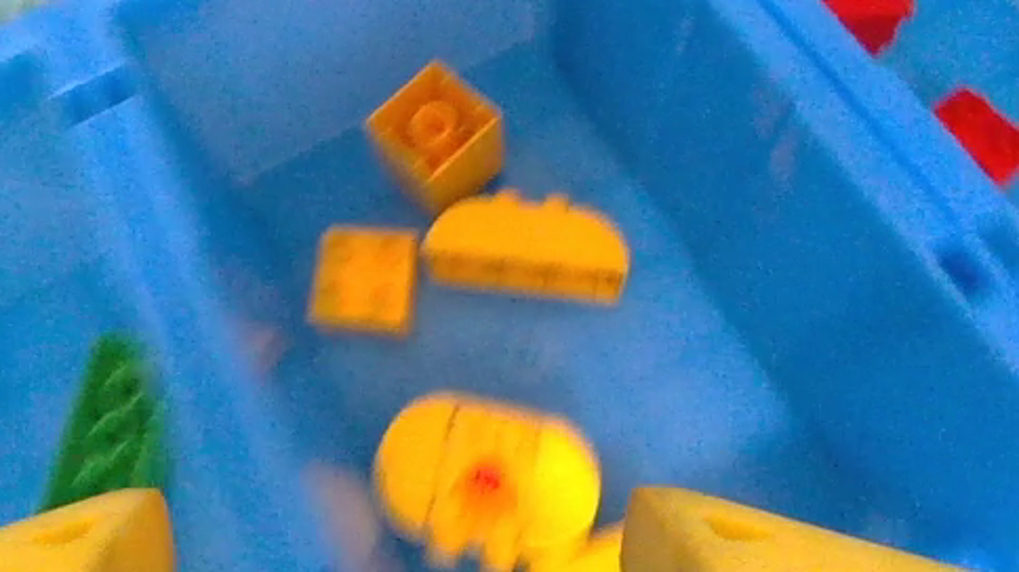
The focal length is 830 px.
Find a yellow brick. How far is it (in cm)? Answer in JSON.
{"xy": [365, 266], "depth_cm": 27.8}
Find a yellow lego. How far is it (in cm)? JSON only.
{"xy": [434, 133], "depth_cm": 27.5}
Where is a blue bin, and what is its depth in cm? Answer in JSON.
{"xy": [824, 354], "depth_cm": 22.1}
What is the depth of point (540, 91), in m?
0.311
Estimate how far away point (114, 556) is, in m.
0.076
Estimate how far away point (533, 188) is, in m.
0.298
